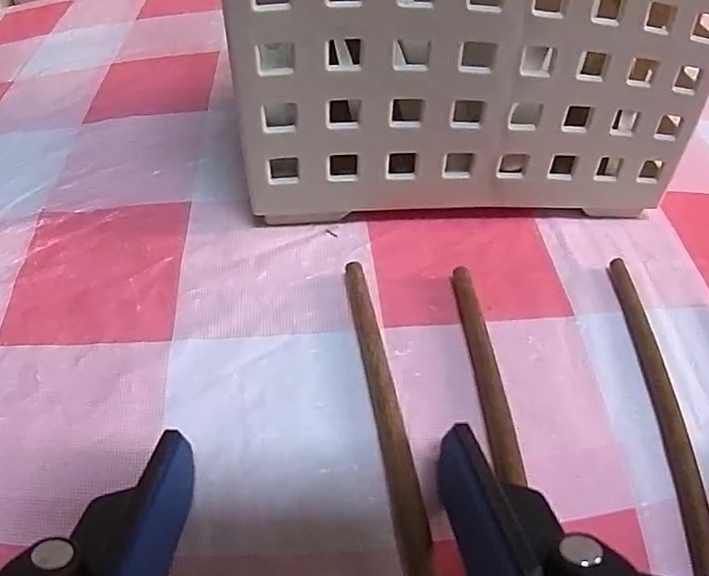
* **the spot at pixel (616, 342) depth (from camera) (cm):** 15.2
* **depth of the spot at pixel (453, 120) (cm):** 15.1
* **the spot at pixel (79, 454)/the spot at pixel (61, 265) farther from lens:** spot at pixel (61, 265)
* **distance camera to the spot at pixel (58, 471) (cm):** 12.0
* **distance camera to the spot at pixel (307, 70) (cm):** 13.5
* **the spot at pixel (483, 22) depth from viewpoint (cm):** 12.8
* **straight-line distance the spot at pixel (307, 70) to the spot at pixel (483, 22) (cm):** 4.5
